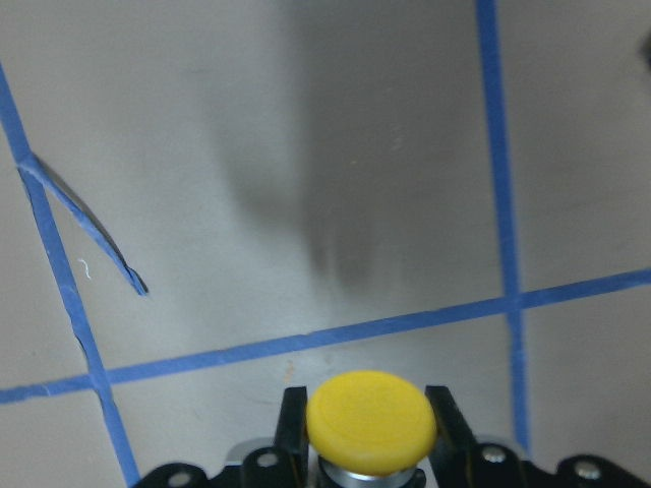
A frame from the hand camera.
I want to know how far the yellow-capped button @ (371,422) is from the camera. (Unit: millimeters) Maybe 137 mm.
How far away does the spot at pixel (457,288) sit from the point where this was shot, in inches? About 10.5 in from the camera.
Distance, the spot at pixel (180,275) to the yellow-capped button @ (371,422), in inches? Straight line: 6.2 in.
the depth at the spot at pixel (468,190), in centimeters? About 25.2 cm from the camera.
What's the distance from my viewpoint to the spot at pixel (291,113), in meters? Roughly 0.239 m.
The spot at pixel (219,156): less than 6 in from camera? No.
